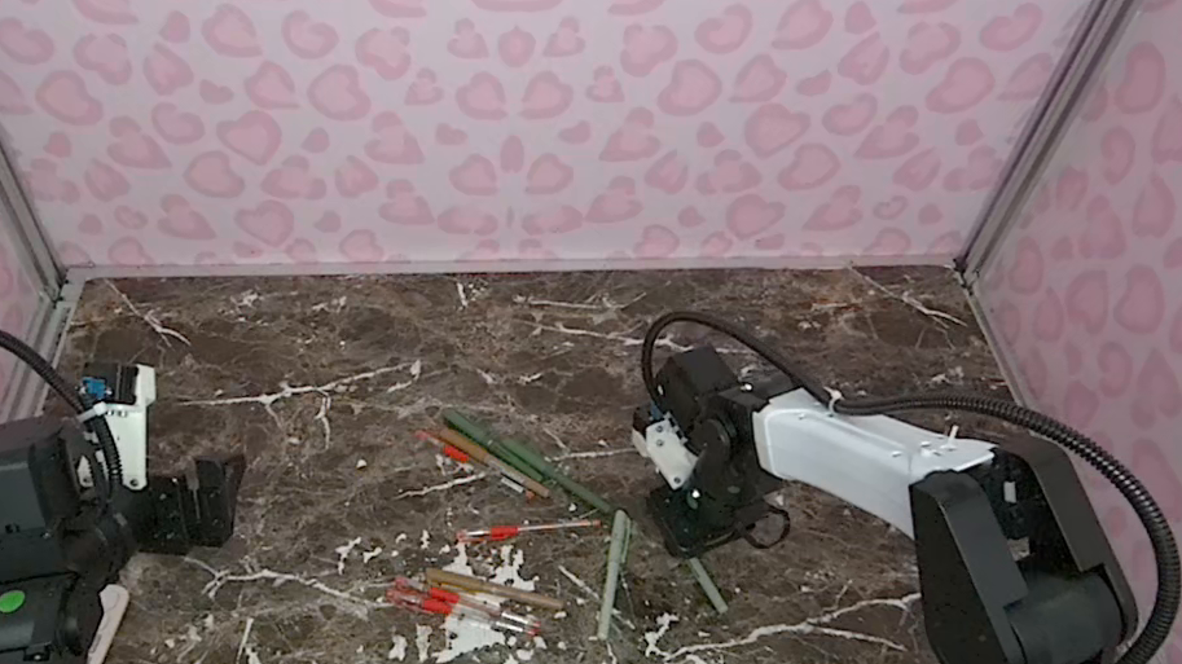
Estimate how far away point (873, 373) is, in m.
1.126
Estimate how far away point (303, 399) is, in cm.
110.9
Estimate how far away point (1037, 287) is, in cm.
115.4
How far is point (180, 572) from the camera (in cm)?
97.1
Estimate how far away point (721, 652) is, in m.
0.909
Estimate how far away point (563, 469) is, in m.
1.043
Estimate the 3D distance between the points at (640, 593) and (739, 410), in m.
0.294
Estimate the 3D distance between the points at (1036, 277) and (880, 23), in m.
0.379
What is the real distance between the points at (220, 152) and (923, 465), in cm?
84.5
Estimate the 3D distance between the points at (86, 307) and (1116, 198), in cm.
117.3
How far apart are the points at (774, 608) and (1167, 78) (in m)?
0.646
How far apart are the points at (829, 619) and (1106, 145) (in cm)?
59.0
